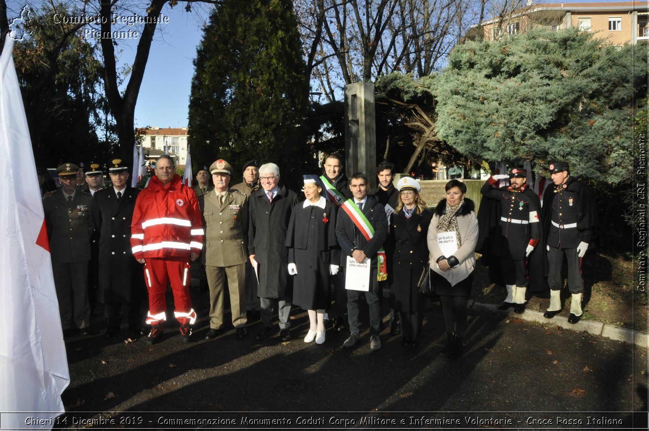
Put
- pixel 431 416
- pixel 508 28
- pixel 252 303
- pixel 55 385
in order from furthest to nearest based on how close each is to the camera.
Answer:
pixel 508 28
pixel 252 303
pixel 431 416
pixel 55 385

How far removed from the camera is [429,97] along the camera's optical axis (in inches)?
477

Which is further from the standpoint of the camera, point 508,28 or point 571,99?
point 508,28

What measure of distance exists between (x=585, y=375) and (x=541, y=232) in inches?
101

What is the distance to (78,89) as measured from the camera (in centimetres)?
2648

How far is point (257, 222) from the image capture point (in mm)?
6250

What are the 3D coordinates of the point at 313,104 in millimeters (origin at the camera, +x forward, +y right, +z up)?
(13211, -286, 2970)

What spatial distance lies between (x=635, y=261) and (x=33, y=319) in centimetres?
915

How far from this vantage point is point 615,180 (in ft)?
24.5

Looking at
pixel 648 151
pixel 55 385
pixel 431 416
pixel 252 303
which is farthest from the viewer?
pixel 252 303

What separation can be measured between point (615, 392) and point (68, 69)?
22247 mm

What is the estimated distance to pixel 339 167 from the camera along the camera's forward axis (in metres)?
6.91

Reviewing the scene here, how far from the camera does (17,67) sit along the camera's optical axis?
12.0 m

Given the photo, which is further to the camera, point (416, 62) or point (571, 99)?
point (416, 62)

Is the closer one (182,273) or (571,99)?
(182,273)

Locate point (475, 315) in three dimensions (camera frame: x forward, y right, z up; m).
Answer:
(7.16, 2.20, -1.45)

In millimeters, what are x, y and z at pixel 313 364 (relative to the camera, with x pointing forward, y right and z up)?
(5246, -114, -1587)

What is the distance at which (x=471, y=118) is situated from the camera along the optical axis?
352 inches

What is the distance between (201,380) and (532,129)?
6.46 m

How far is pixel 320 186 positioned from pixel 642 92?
17.7ft

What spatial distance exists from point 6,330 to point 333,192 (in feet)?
14.8

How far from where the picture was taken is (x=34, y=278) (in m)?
3.12

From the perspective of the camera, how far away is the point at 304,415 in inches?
161
